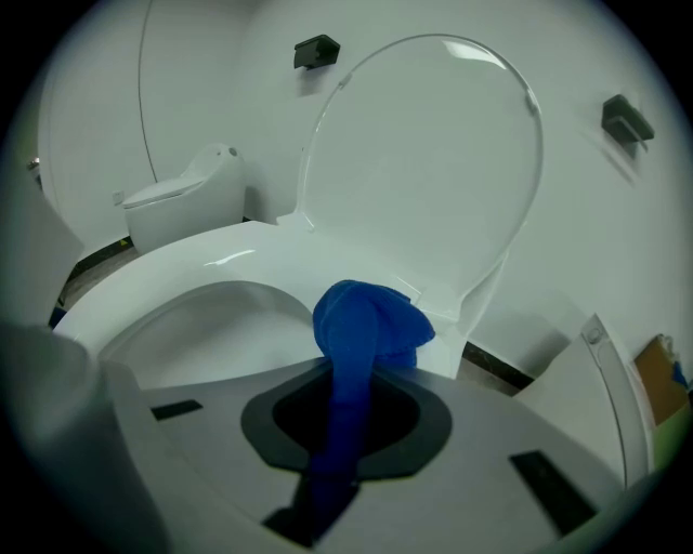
**Question:** Is point (368, 166) more than 90 mm from where the picture was taken? Reply YES or NO.
**Answer:** YES

**Question:** Find the difference in distance from the camera, point (291, 142) versus point (300, 185). Tell me briefly.
**Answer:** 357 mm farther.

**Question:** For point (420, 298) and point (278, 188), which is farther from the camera? Tell me briefly.
**Answer:** It would be point (278, 188).

